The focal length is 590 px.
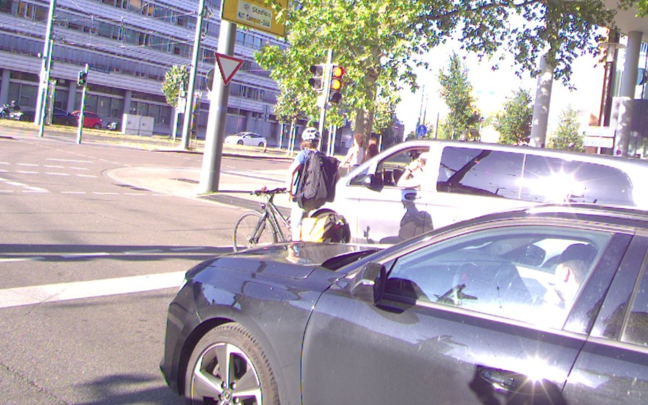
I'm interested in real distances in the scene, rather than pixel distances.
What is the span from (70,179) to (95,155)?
9.04m

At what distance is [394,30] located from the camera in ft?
48.0

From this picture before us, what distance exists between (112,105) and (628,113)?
5342 cm

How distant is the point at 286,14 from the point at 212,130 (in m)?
62.5

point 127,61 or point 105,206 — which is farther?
point 127,61

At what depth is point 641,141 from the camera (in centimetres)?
3742

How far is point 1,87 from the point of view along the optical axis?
192 ft

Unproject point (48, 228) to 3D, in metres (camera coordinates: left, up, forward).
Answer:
(3.66, -0.31, 8.55)

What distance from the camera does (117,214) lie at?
420 inches

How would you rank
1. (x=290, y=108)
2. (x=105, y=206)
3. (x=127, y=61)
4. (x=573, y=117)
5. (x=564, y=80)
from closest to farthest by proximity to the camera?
1. (x=105, y=206)
2. (x=564, y=80)
3. (x=290, y=108)
4. (x=573, y=117)
5. (x=127, y=61)

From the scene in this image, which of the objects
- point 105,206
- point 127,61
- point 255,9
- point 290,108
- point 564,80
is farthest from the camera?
point 127,61

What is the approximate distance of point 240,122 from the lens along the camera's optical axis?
81.0 metres

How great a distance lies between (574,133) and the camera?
166ft

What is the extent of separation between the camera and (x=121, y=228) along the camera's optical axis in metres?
9.36

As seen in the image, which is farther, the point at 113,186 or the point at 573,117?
the point at 573,117

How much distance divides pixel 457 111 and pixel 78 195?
27.8 m

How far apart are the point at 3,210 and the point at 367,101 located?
28.0ft

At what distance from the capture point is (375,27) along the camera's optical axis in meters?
13.9

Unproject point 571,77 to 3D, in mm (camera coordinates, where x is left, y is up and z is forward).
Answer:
(-8249, 4015, 18569)

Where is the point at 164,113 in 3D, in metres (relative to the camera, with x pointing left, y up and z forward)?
(18.45, 10.21, 71.92)

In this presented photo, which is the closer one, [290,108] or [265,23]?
[265,23]

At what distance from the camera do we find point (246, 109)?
79.9 metres

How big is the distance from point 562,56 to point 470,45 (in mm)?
4051
